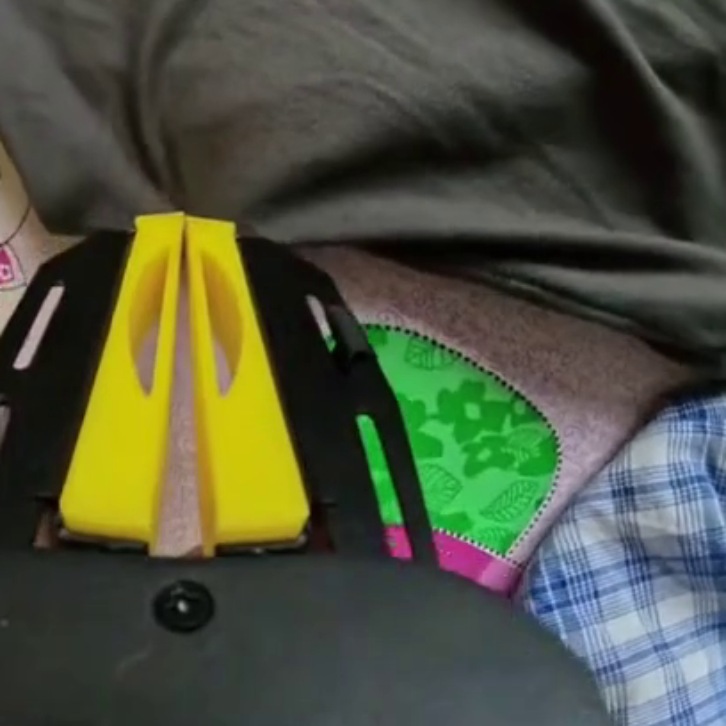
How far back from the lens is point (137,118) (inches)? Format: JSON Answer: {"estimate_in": 7.2}
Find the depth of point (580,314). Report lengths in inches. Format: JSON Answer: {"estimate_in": 8.4}
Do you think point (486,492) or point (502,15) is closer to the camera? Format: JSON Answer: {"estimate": "point (502,15)"}
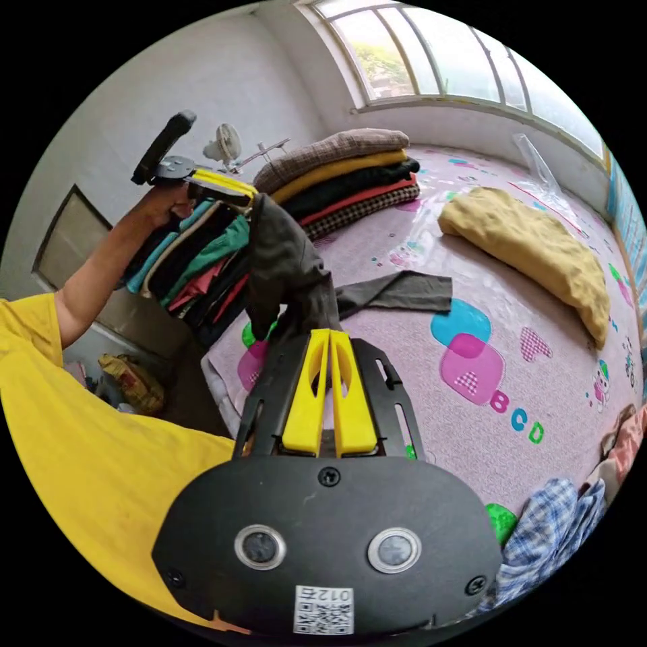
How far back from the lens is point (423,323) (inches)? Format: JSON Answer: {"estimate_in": 17.6}
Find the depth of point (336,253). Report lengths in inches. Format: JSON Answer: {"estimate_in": 27.0}
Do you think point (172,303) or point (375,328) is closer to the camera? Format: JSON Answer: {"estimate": "point (375,328)"}
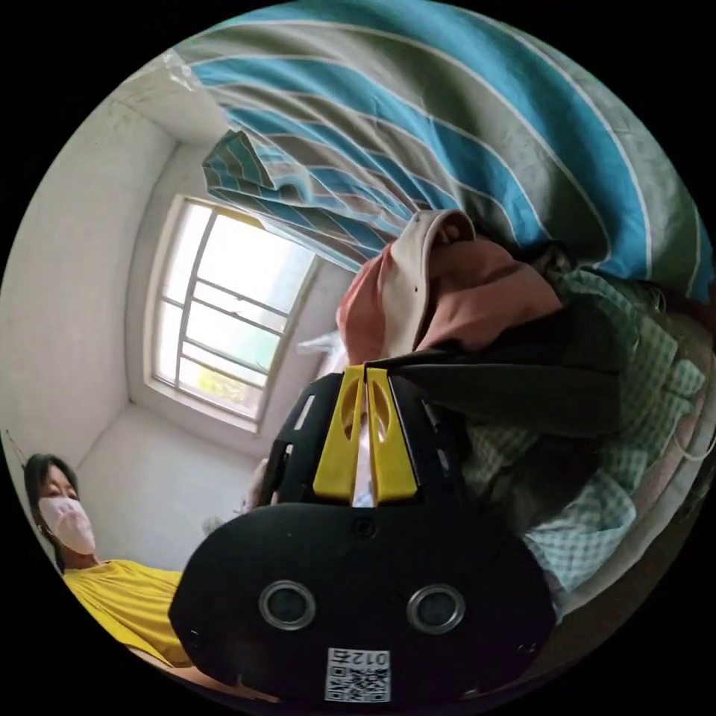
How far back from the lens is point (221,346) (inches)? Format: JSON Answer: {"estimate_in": 111.1}
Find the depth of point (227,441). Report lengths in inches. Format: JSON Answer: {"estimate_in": 132.0}
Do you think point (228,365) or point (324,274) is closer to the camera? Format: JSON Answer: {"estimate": "point (324,274)"}
